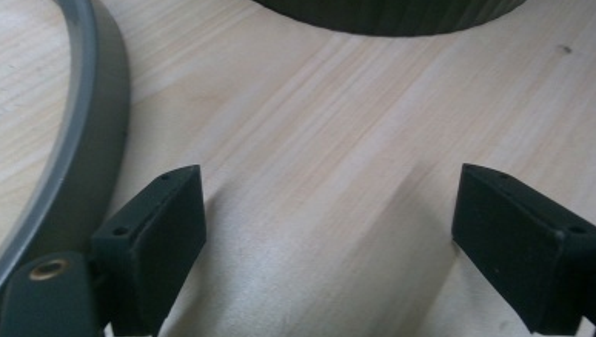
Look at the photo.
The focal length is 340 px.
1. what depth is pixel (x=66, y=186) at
8.9 cm.
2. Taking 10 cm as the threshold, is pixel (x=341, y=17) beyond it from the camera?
Yes.
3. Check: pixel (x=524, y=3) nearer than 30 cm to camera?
Yes.
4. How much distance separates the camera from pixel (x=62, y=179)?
8.7 cm.
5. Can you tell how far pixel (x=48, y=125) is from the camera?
12.0 cm.
